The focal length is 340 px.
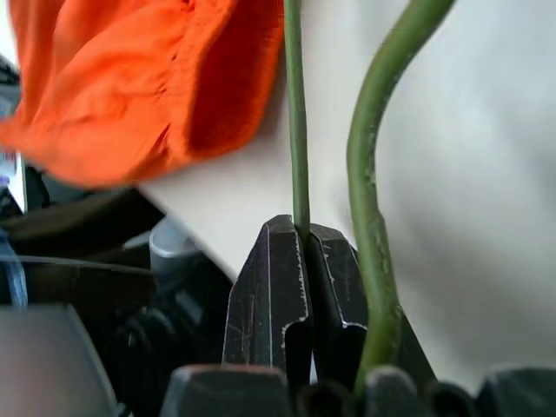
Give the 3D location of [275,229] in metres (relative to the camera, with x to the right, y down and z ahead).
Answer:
(0.000, 0.006, 0.078)

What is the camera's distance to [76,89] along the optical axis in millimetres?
193

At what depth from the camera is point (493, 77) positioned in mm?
87

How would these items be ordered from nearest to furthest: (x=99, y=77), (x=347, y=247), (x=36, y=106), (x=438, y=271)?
(x=347, y=247) < (x=438, y=271) < (x=99, y=77) < (x=36, y=106)

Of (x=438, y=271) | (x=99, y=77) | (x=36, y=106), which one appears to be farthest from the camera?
(x=36, y=106)

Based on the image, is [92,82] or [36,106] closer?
[92,82]

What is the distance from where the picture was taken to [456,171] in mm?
96

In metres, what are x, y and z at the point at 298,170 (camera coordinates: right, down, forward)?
(0.006, -0.009, 0.093)

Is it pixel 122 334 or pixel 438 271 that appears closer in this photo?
pixel 438 271

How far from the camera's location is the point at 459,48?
3.61 inches

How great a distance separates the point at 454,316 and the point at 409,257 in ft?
0.070

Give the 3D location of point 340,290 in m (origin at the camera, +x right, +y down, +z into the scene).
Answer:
(0.012, 0.016, 0.063)

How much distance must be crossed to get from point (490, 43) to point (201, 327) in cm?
28.5

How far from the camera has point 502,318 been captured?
0.311 feet

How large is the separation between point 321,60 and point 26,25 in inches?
9.75

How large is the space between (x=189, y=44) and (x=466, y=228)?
10.8 centimetres

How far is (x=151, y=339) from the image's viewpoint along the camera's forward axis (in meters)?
0.277

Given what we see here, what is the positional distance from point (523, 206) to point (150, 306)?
0.993ft

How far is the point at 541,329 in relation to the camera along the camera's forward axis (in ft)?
0.292

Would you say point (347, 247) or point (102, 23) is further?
point (102, 23)

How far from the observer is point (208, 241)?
0.597ft

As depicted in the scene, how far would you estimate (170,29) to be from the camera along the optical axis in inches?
5.39

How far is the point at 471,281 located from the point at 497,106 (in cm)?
4.8
